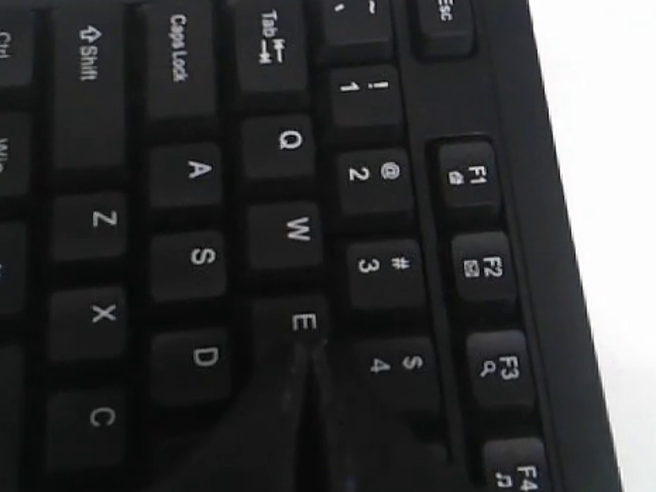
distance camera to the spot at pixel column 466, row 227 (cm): 14
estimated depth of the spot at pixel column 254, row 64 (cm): 15
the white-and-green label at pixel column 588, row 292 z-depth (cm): not in this picture
